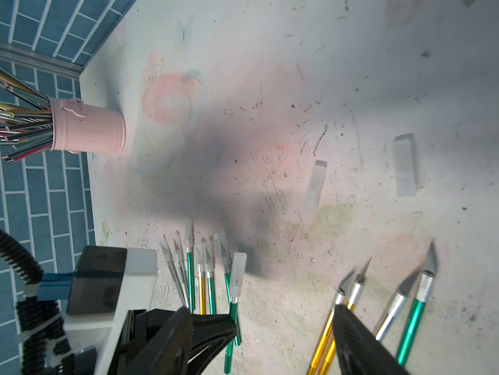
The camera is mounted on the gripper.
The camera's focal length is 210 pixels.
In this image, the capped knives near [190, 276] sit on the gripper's left.
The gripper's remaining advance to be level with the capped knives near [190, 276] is 18.6 centimeters.
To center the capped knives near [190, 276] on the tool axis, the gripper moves 10.8 centimeters left and 17.4 centimeters down.
